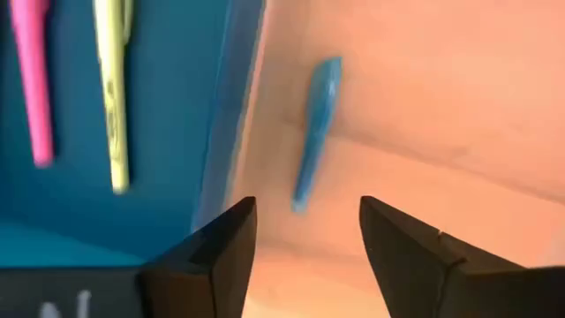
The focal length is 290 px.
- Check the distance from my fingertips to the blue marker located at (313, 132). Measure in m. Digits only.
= 0.061
